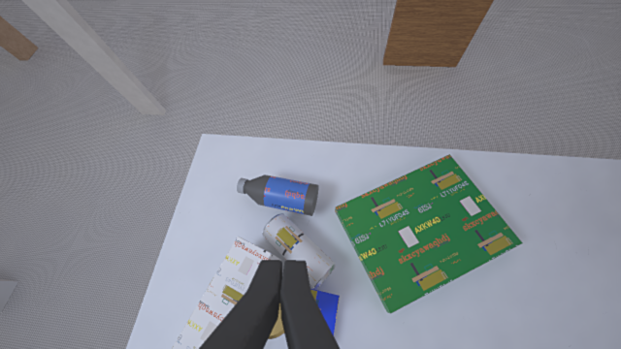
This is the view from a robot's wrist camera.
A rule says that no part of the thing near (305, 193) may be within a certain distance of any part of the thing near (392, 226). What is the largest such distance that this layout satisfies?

around 0.039 m

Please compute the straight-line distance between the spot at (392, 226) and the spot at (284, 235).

around 0.188 m

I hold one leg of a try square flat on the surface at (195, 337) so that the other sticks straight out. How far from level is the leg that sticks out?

around 90 degrees

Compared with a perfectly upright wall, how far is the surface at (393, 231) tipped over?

around 90 degrees

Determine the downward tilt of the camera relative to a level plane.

around 65 degrees

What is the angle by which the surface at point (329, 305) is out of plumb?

around 90 degrees

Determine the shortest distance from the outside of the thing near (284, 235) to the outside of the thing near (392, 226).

around 0.044 m

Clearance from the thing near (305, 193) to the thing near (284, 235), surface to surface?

around 0.008 m

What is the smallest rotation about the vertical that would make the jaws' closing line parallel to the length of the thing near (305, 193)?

around 13 degrees

